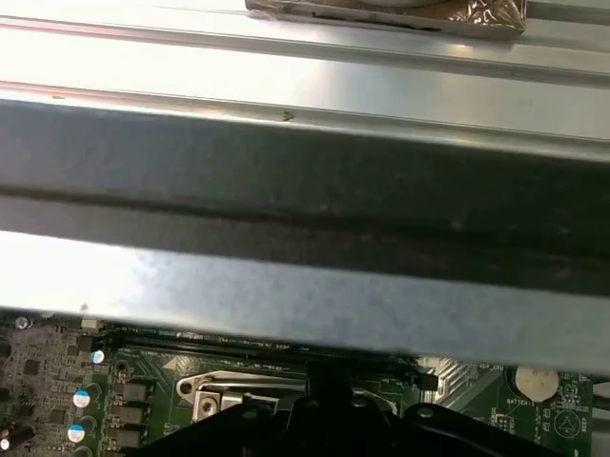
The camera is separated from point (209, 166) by 33 millimetres.
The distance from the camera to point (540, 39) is 221 millimetres.
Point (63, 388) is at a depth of 176 millimetres.
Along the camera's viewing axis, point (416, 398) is 175 millimetres out.
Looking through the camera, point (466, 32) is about 217 millimetres away.
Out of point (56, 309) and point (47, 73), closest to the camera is point (56, 309).
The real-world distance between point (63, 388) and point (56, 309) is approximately 183 millimetres.
